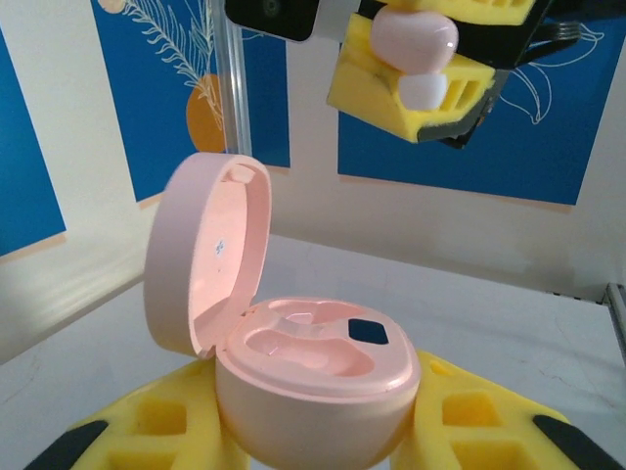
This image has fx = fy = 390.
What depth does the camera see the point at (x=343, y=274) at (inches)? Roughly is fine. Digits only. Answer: 27
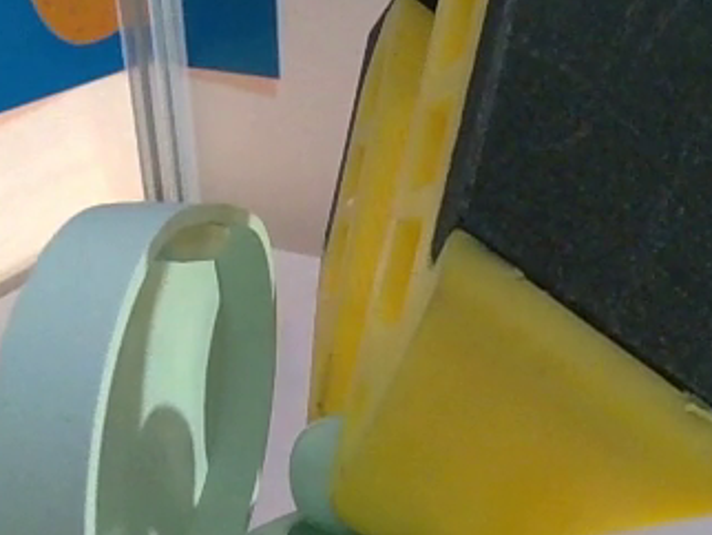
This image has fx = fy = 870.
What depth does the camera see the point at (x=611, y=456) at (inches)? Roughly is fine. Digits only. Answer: 3
